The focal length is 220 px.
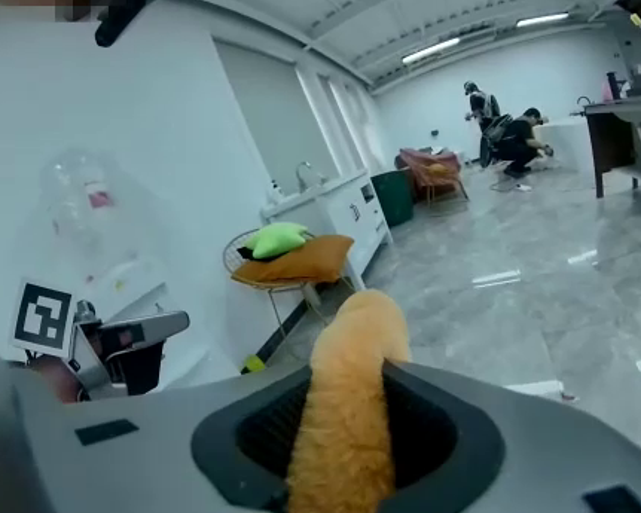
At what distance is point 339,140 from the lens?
2.729 metres

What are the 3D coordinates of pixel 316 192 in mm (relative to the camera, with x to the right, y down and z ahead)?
(-29, -360, 1243)

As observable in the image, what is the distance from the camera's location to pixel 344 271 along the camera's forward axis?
1.417m

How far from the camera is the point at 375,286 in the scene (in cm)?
153.9

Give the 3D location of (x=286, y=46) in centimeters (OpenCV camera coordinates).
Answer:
(-49.2, -250.5, 211.6)

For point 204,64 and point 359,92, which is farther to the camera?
point 359,92

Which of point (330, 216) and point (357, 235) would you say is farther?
point (357, 235)

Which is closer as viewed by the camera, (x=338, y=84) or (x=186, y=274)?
(x=186, y=274)

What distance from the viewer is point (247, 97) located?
1727mm

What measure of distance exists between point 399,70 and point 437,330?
513.8 centimetres

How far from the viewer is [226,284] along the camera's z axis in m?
1.209

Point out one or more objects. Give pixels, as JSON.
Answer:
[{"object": "orange plush", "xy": [345, 403]}]

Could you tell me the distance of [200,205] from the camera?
1.158 m

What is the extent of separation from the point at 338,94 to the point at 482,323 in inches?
150.83

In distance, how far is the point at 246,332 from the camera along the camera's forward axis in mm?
1241

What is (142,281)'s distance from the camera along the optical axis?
659mm

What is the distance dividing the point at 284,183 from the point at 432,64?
425.5 cm

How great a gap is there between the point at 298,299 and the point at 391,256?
869 mm
